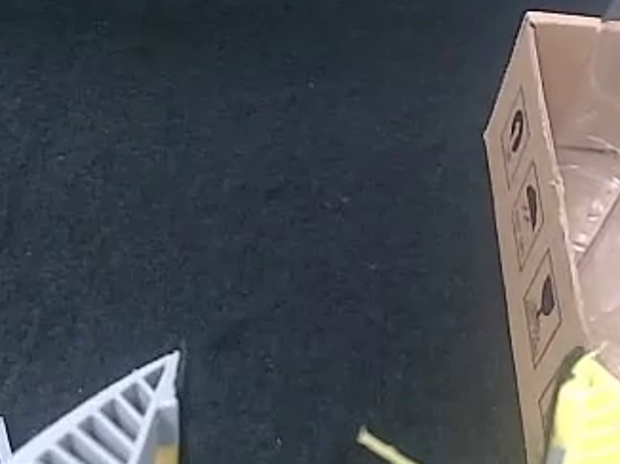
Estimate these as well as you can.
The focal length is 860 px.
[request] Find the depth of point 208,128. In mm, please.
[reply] about 286 mm
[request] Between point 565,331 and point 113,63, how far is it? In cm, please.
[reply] about 17.9 cm
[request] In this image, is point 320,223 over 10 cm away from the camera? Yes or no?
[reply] yes
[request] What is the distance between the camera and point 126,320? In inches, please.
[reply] about 9.4 in
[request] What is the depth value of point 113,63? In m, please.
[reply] about 0.300 m
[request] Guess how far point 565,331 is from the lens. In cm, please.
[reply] about 20.8 cm
